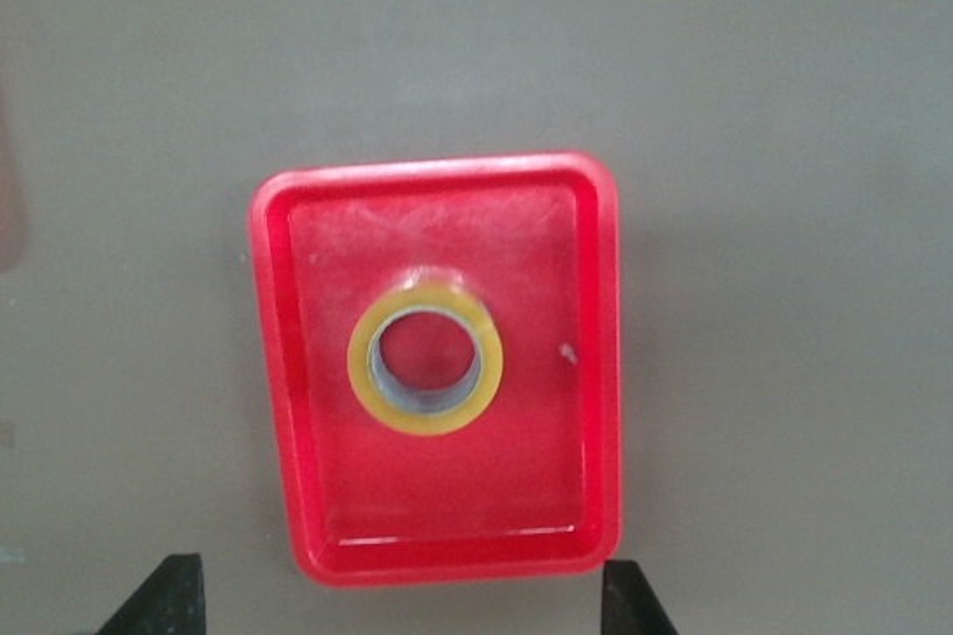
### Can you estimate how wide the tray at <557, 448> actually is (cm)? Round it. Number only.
26

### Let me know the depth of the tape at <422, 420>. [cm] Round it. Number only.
50

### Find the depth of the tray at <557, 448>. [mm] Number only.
556

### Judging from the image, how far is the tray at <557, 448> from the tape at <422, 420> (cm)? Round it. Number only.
12

